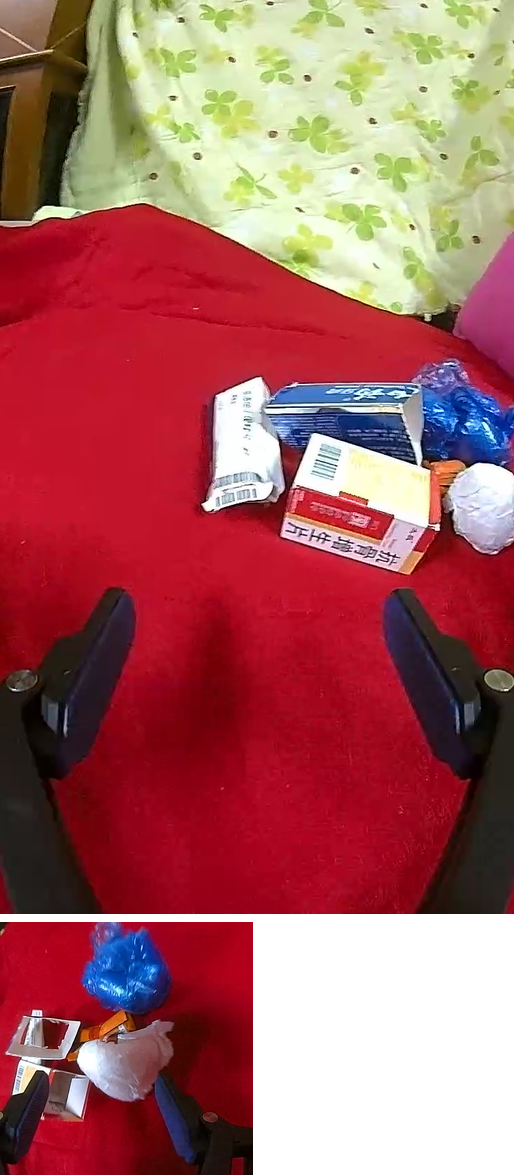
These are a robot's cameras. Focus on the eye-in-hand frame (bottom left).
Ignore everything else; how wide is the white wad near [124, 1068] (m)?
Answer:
0.063 m
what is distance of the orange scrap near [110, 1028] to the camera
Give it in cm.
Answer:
19.6 cm
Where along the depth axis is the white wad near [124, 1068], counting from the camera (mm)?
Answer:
138 mm
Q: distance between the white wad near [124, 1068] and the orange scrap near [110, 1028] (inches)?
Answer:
2.5 in
